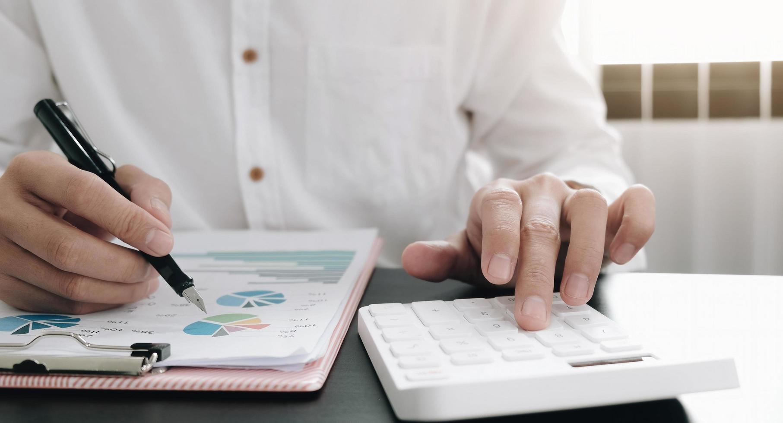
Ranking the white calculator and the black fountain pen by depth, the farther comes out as the black fountain pen.
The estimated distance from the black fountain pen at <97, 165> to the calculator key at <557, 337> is 0.249 m.
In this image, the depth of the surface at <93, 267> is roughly 0.349 m.
